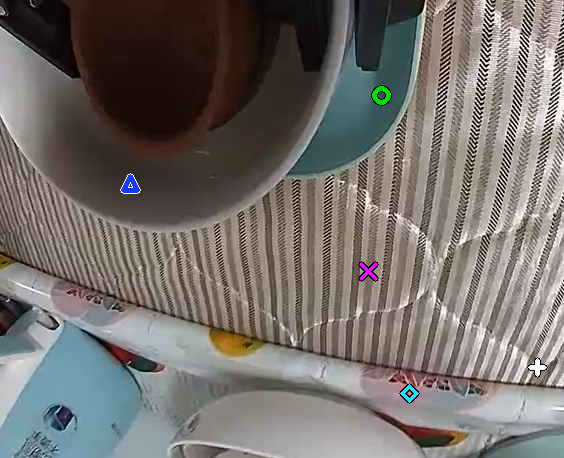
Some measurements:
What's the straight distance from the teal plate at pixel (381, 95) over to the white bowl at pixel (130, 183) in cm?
8.9
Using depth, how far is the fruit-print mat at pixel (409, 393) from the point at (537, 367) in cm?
8.0
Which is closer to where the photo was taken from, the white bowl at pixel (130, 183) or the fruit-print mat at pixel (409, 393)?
white bowl
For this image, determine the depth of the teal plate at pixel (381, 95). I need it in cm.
14.9
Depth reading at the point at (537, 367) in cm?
23.4
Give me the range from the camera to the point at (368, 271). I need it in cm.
23.4
